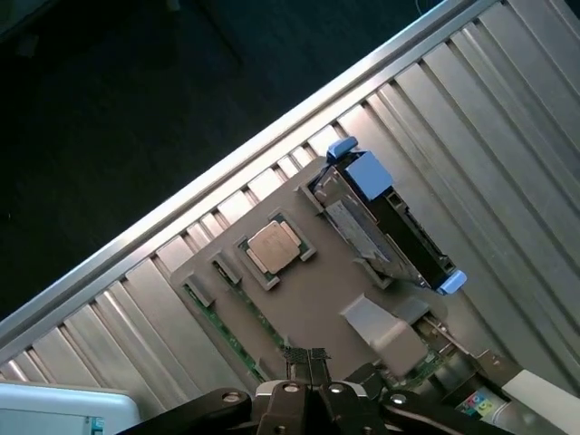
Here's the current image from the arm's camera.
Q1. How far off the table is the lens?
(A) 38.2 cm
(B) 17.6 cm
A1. (A)

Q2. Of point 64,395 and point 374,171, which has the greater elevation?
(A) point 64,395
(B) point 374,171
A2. (B)

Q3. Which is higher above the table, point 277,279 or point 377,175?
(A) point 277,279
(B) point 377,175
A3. (B)

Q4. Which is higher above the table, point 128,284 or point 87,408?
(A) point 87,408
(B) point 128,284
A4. (A)

